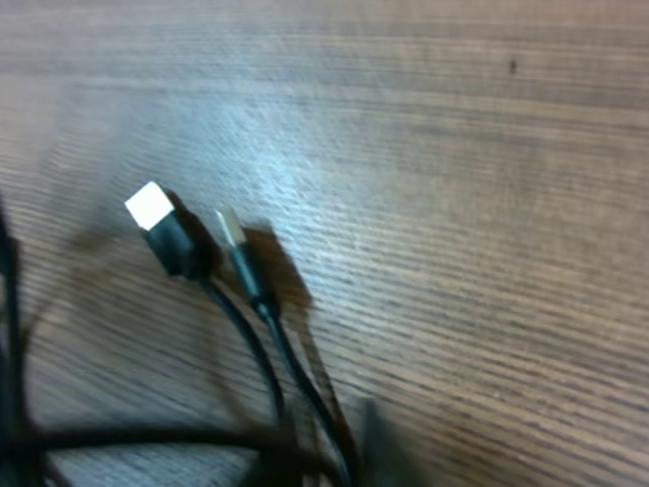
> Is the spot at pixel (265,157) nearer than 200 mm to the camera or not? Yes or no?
Yes
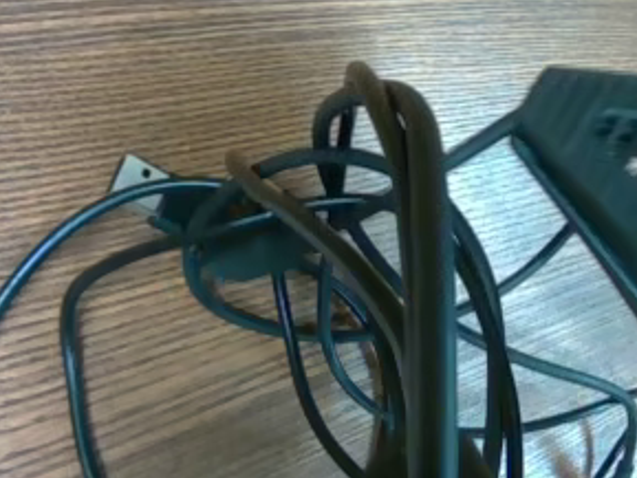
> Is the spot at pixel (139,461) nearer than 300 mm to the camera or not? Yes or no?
Yes
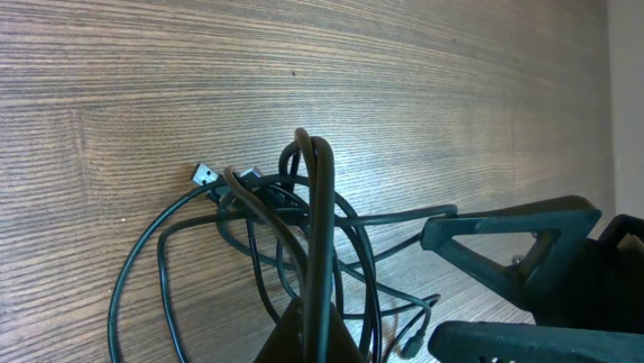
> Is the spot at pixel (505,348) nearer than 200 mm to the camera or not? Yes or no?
Yes
